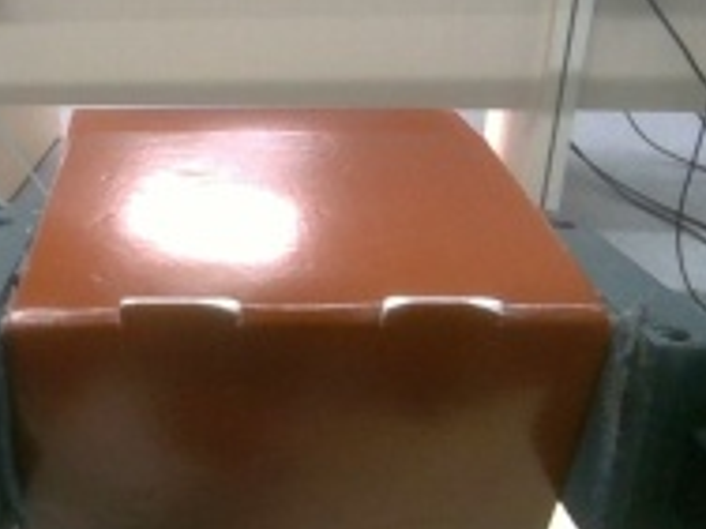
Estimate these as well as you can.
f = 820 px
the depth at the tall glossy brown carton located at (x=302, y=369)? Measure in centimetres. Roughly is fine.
It's roughly 7 centimetres from the lens.
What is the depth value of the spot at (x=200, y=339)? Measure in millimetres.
I'd say 70 millimetres.
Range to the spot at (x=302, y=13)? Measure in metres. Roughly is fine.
Around 1.39 metres.
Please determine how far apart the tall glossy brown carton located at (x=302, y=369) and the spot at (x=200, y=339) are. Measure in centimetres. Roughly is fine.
approx 1 centimetre
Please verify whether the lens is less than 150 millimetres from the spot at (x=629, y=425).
yes
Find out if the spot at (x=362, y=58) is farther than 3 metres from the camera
no
